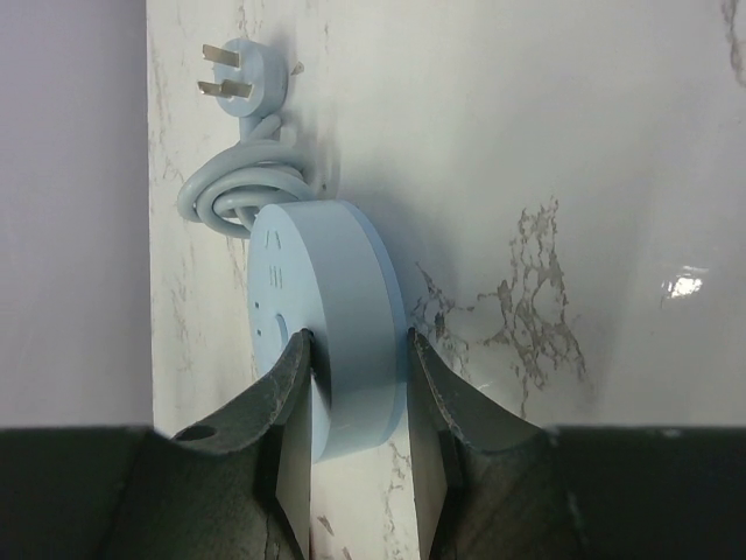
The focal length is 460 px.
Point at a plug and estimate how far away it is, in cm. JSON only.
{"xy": [250, 70], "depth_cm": 22.8}
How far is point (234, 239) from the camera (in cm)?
29.6
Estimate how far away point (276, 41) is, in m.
0.235
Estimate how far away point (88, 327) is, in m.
0.503
